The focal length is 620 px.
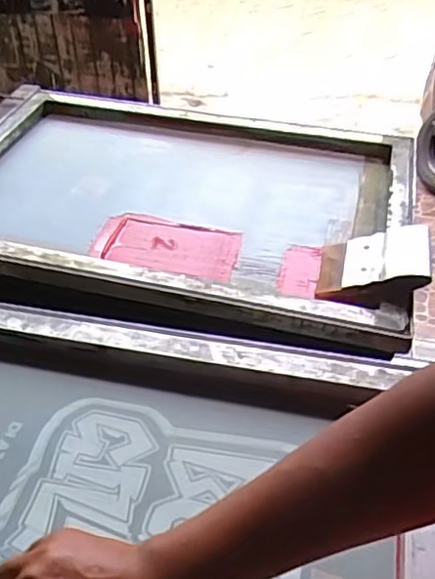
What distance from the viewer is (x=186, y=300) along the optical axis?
0.704m

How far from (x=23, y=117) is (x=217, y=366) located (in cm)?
61.3

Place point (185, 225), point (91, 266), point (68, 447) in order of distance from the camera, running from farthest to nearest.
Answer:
point (185, 225), point (91, 266), point (68, 447)

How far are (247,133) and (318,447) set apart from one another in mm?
729

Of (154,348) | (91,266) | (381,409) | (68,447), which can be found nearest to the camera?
(381,409)

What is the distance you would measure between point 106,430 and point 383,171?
58.8cm

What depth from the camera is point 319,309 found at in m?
0.679

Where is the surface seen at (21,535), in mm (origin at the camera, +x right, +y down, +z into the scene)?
(-166, 209, 515)

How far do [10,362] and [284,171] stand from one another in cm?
51.4

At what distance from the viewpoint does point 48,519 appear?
52.6 centimetres

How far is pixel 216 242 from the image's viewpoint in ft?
2.661

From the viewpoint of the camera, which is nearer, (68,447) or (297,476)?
(297,476)

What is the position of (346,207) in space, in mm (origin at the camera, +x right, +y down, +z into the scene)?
(180, -115, 880)

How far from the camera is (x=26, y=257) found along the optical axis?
0.738m

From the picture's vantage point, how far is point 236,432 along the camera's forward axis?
59.2 centimetres

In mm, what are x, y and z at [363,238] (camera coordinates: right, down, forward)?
(179, -62, 773)

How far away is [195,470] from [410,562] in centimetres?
19.0

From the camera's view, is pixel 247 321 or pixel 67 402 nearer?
pixel 67 402

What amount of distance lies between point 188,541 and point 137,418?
0.229 m

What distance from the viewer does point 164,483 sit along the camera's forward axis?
55.2 cm

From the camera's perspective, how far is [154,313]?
71.3 cm

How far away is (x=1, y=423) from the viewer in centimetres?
61.3

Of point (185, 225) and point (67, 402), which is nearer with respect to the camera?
point (67, 402)
